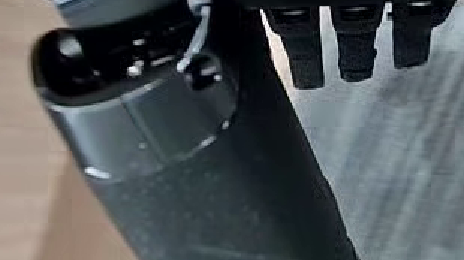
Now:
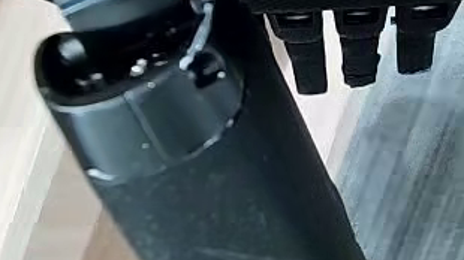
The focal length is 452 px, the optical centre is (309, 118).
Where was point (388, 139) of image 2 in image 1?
[327, 118]
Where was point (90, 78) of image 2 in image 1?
on the gripper
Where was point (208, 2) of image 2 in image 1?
on the gripper
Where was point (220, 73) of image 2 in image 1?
on the gripper
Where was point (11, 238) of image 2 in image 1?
out of view
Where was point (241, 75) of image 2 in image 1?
on the gripper
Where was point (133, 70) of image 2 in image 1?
on the gripper
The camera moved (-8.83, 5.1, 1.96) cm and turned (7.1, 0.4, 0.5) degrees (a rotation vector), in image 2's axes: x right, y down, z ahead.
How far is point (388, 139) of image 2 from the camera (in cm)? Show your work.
In image 1: (327, 118)
Lens distortion: small
Corrected for the turn = (327, 118) rotated by (-7.1, -0.4, -0.5) degrees = (324, 174)
Parallax in x = 324 - 388 = -64 px
Pixels from centre = 324 - 309 = 15 px
Depth = (focal length * move right - pixels from centre * move ahead) / parallax = (452 * (-8.83) - 15 * 1.96) / (-64) = (-3991.16 - 29.4) / (-64) = -4020.56 / (-64) = 62.8 cm
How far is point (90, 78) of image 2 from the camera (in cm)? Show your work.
In image 1: it moves with the camera, so can't triangulate
Depth: about 6.3 cm
